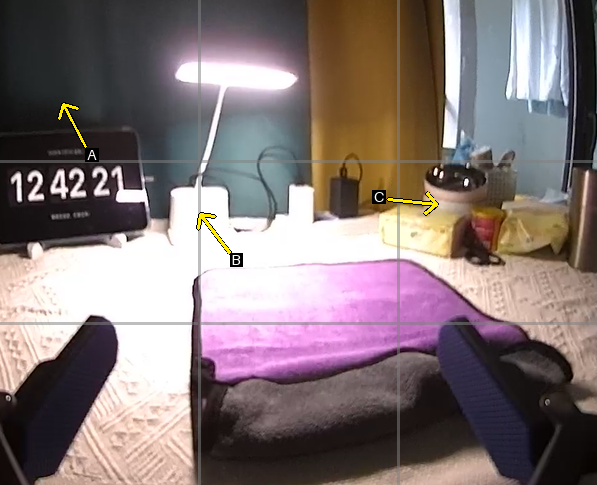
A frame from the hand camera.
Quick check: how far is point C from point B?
39.7 centimeters
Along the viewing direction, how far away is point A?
53.4 centimeters
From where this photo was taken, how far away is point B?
59.6 centimeters
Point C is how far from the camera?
64.1 centimeters
